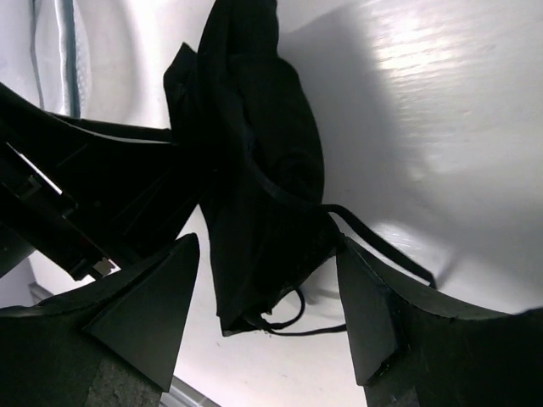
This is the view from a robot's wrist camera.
### Let me know the depth of the surface at (34, 79). Measure in inches.
The surface at (34, 79) sits 14.8 inches from the camera.

### How far off is the surface at (34, 79) from the surface at (448, 73), in inches?
The Euclidean distance from the surface at (448, 73) to the surface at (34, 79) measures 17.1 inches.

### Range to the surface at (513, 247), in inches?
In camera coordinates, the surface at (513, 247) has a depth of 5.4 inches.

### i need the depth for the surface at (448, 73)
Measure in inches.
The surface at (448, 73) appears at a camera distance of 5.3 inches.

### what is distance of the surface at (222, 286) to the camera
Measure in inches.
The camera sees the surface at (222, 286) at a depth of 6.6 inches.

